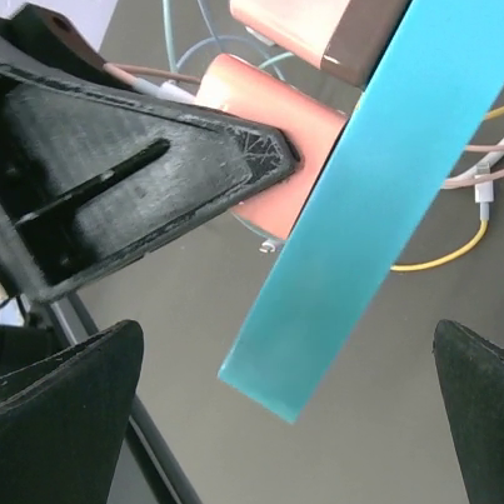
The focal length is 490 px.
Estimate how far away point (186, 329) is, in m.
0.425
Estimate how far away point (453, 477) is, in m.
0.246
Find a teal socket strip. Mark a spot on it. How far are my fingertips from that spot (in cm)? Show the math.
Where the fingertips would meet: at (287, 330), depth ≈ 14.9 cm
Teal socket strip: at (477, 13), depth ≈ 11.5 cm
Forward = object depth - fingertip depth = 11.5 - 14.9 = -3.4 cm
Right of the fingertips ≈ 4.6 cm
Down from the fingertips ≈ -8.0 cm
Total distance = sqrt(forward^2 + right^2 + down^2) = sqrt((-3.4)^2 + 4.6^2 + (-8.0)^2) = 9.8 cm
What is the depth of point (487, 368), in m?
0.108
